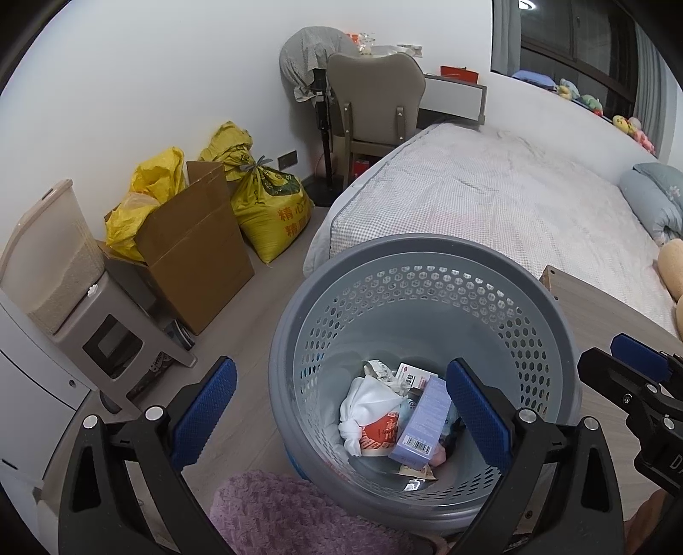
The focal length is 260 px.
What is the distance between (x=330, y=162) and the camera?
143.6 centimetres

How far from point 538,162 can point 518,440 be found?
130.8 cm

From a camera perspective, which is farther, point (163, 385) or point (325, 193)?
point (325, 193)

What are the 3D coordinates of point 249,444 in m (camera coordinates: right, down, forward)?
(-0.287, 0.491, 0.672)

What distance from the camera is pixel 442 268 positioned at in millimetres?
279

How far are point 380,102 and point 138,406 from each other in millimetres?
1636

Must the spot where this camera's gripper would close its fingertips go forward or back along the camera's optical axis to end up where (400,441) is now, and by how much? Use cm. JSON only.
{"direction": "forward", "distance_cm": 11.5}

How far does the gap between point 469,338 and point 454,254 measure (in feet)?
0.398

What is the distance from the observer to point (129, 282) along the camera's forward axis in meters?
0.774

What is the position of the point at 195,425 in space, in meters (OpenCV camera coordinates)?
(-0.048, 0.046, 0.068)

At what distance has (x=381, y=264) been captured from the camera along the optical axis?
0.888 ft

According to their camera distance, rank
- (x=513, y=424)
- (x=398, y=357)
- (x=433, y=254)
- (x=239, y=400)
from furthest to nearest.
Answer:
1. (x=239, y=400)
2. (x=398, y=357)
3. (x=433, y=254)
4. (x=513, y=424)

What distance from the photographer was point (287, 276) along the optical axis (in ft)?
3.770

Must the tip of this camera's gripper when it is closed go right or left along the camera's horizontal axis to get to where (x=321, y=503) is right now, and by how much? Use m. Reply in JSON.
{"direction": "left", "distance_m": 0.031}

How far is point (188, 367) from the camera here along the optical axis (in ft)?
2.769

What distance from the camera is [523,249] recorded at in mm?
433

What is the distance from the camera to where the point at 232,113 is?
94.9cm

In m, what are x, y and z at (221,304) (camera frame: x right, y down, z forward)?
(-0.499, 0.075, 1.009)

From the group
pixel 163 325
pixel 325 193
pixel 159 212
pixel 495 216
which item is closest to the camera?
pixel 495 216

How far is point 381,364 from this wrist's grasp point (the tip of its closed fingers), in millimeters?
255

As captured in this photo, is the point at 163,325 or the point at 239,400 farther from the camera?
the point at 163,325

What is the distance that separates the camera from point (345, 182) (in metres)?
1.410

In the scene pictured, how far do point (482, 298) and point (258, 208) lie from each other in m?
1.057

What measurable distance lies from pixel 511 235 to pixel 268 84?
4.316ft

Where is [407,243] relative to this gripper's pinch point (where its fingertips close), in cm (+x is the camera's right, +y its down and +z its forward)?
(6.8, -7.8, 13.2)

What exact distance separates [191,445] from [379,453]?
301 millimetres

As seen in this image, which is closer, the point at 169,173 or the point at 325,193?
the point at 169,173
